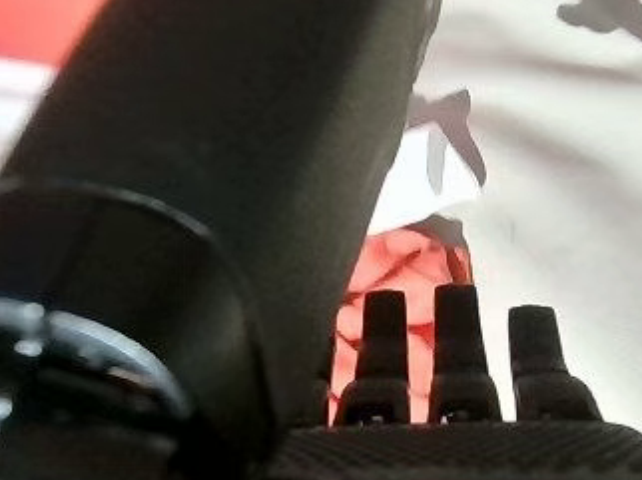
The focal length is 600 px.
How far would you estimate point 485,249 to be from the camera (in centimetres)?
40.9

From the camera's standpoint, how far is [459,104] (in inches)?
18.84

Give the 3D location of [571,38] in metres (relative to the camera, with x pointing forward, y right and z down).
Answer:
(0.466, 0.197, -0.158)

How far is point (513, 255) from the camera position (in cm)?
39.6

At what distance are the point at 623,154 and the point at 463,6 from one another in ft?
0.663

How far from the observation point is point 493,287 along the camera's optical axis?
0.394m

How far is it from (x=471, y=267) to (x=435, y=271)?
0.028 metres

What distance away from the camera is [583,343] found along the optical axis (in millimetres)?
346

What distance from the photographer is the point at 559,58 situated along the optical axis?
46.2 cm

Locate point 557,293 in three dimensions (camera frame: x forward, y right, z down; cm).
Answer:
(36.9, 15.1, 3.4)

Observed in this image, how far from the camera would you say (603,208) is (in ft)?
1.271

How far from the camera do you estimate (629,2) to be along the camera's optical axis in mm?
490

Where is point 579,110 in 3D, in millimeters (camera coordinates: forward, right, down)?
(434, 191, -96)

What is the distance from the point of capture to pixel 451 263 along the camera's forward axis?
0.418 metres
